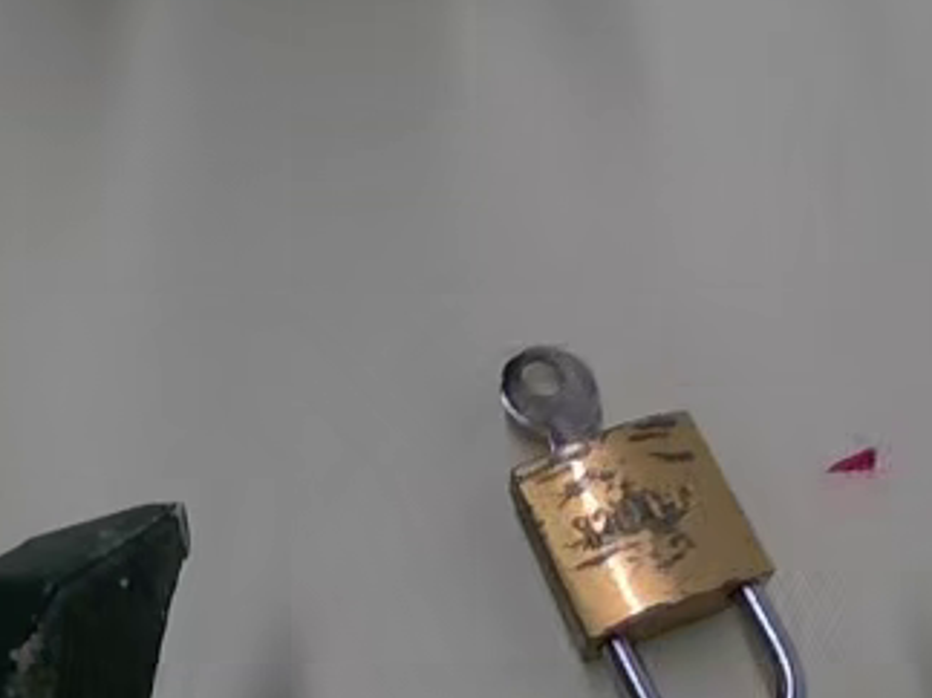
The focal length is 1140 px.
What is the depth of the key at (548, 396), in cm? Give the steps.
True span ~ 1.3 cm
Edge pixels: (505, 410), (596, 382)
Span in pixels = sqrt((596 - 505)**2 + (410 - 382)**2) = 95 px
Depth = focal length * true span / span in pixels = 1140 * 1.3 / 95 = 15.6 cm
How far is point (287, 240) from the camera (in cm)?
16.8
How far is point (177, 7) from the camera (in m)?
0.196
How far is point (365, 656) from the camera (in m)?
0.135
